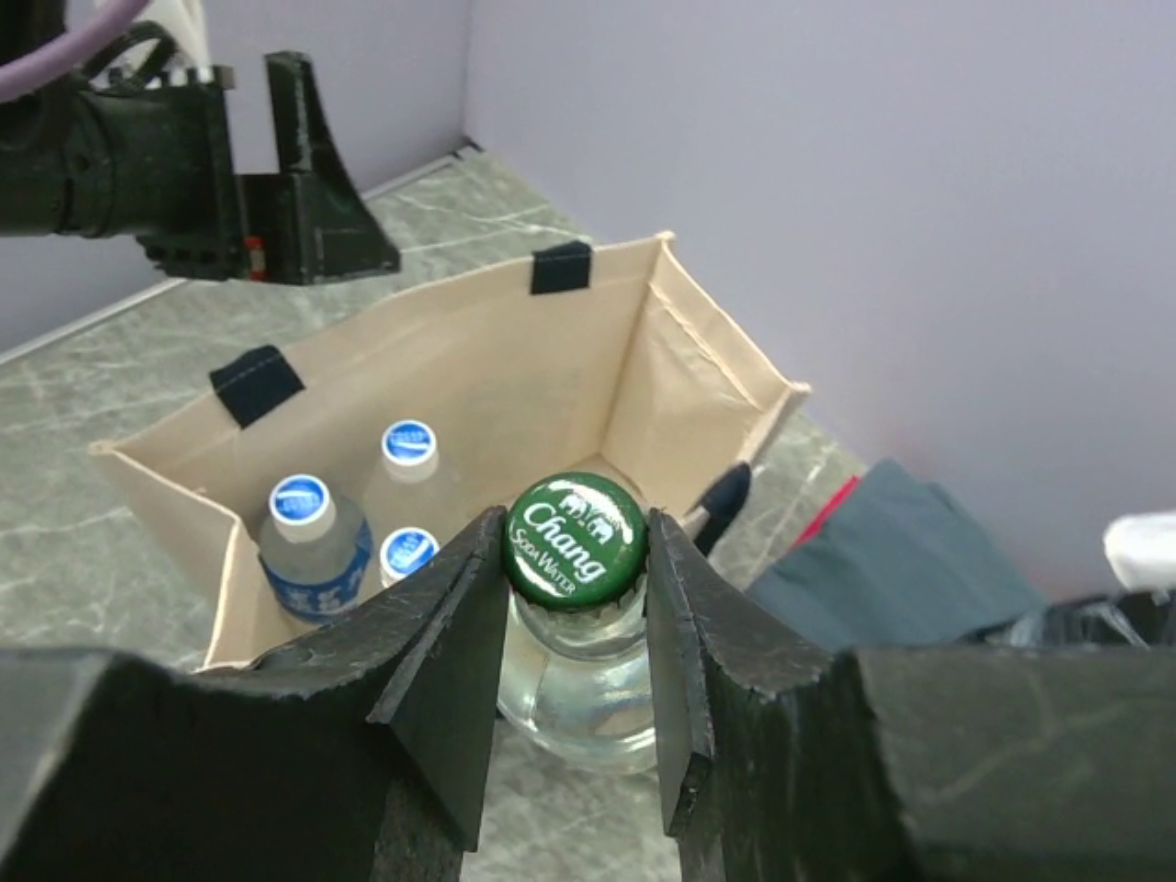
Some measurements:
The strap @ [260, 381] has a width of 37 mm.
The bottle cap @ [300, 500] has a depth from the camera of 375 mm.
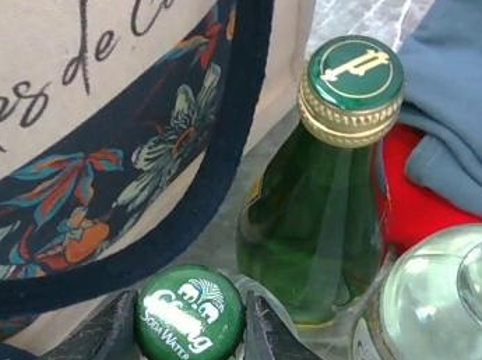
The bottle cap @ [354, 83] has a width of 26 mm.
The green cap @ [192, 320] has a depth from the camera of 127 mm.
